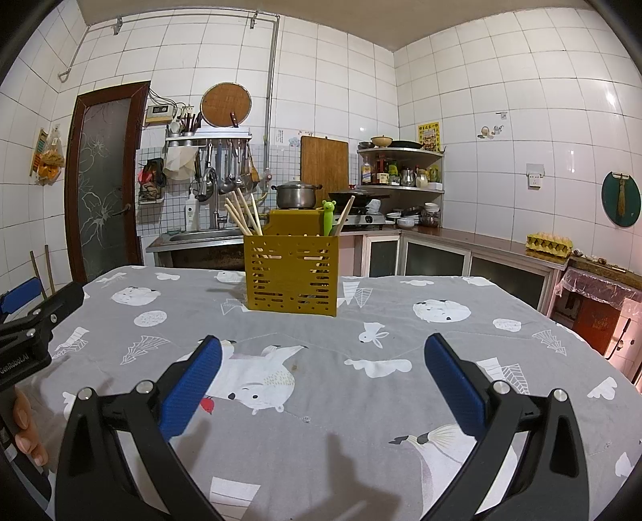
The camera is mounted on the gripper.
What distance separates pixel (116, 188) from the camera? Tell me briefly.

I'd say 1.19 m.

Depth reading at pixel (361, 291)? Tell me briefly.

Its depth is about 0.49 m.

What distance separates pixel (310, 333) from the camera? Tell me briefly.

Roughly 0.34 m from the viewpoint.

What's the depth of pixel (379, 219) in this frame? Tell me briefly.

1.62 m, roughly.

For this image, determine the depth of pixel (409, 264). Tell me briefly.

Around 1.64 m.

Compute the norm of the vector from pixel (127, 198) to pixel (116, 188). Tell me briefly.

I'd say 0.13 m.

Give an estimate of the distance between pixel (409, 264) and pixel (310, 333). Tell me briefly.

My estimate is 1.44 m.

